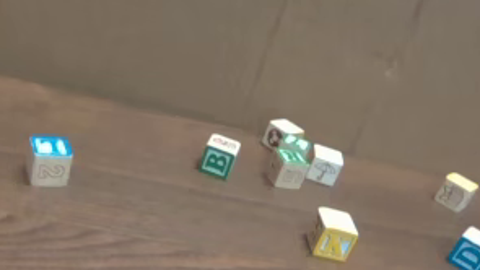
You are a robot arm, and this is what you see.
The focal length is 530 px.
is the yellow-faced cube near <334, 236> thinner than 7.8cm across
yes

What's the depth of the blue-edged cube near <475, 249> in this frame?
47.6cm

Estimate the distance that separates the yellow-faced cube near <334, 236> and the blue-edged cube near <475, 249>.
14.8cm

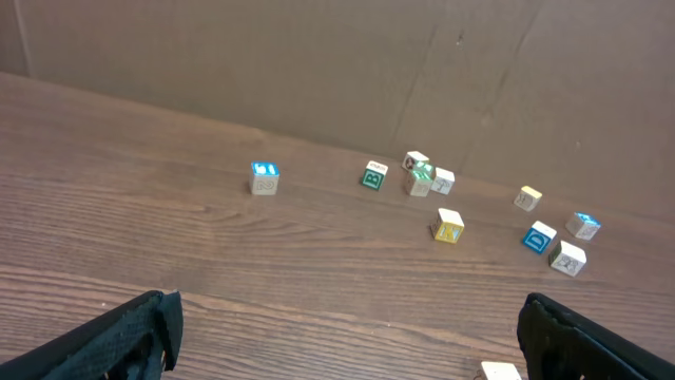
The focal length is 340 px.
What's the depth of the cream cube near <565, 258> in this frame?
44.6cm

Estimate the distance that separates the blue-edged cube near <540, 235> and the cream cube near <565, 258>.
4.2cm

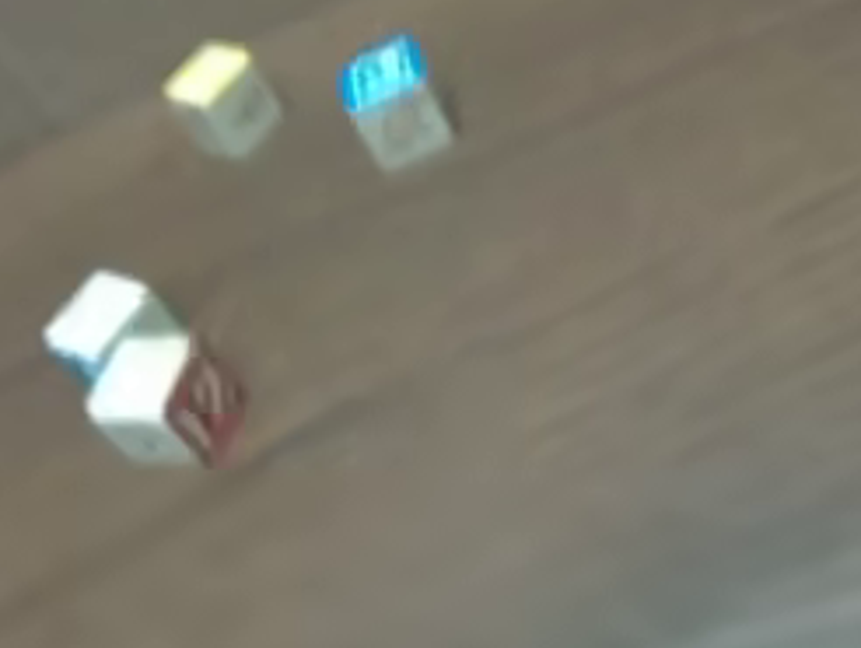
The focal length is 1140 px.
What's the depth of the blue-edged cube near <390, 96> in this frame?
39.9cm

